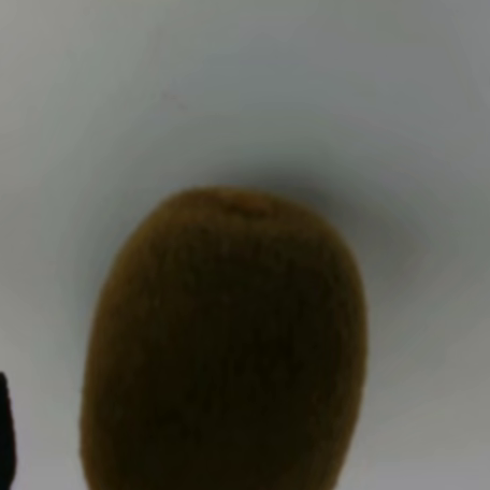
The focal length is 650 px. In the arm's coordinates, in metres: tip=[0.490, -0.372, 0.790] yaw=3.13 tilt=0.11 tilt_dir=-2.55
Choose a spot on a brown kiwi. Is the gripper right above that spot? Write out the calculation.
Brown kiwi: pixel (229, 339)
Spot straight below the gripper: (255, 398)
Error right in the picture ≈ -0.004 m
Error up in the picture ≈ 0.012 m
Picture right, in the arm's axes = (cos(yaw), sin(yaw)) = (cos(3.13), sin(3.13)) = (-1.000, 0.012)
Picture up, in the arm's axes = (-sin(yaw), cos(yaw)) = (-0.012, -1.000)
Move = error right × picture right + error up × picture up = -0.004 × (-1.000, 0.012) + 0.012 × (-0.012, -1.000) = (0.004, -0.012) m
Goal = tip + move = (0.490, -0.372) + (0.004, -0.012) = (0.494, -0.384) m
Length of the move = √(0.004² + (-0.012)²) = 0.013 m
Lined up (within 0.02 m)? 0.013 < 0.02, so yes
